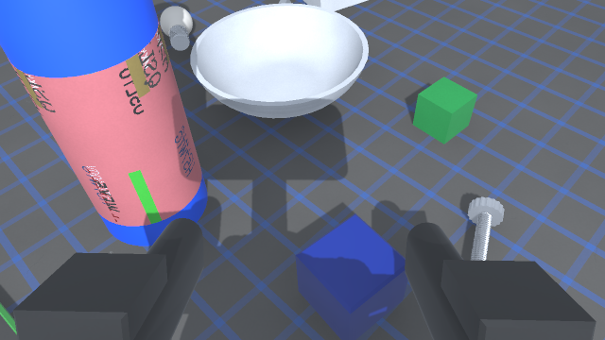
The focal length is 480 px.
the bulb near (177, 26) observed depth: 30 centimeters.
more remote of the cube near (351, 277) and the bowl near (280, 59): The bowl.
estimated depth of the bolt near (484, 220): 20 centimeters.
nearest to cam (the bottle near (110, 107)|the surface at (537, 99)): The bottle near (110, 107).
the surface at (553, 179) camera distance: 23 centimeters.
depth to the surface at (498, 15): 33 centimeters.
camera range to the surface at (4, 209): 23 centimeters.
